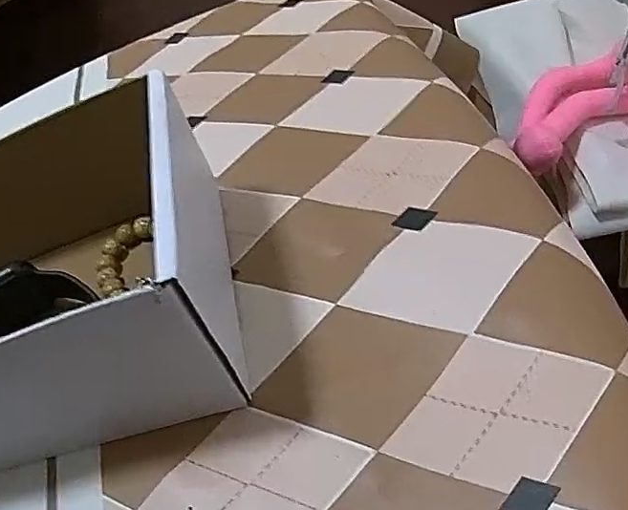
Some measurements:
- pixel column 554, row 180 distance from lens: 60cm
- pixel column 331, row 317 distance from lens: 21cm
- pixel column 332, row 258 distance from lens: 23cm
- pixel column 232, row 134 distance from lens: 30cm
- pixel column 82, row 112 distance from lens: 23cm
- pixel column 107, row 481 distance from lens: 19cm
